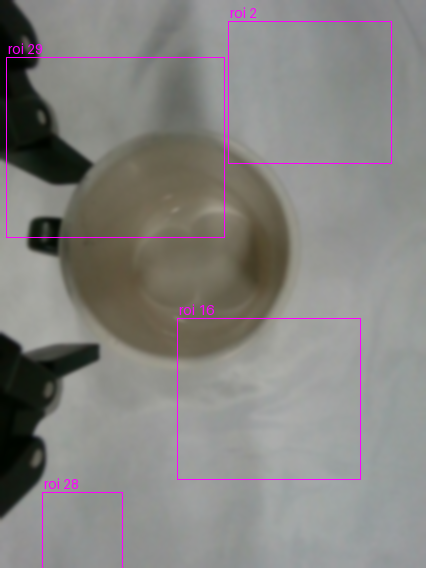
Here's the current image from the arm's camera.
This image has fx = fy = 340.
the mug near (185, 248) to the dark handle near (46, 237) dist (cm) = 7.2
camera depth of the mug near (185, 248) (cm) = 19.4
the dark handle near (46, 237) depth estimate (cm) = 16.9
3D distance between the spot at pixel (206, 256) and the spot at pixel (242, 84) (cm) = 10.8
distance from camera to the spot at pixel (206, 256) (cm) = 19.3
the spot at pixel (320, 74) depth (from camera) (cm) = 20.3
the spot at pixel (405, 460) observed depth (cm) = 19.8
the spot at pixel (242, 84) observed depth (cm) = 20.6
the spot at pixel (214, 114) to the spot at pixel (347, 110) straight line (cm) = 7.9
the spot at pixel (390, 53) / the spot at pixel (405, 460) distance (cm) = 23.7
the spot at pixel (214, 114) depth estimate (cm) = 20.7
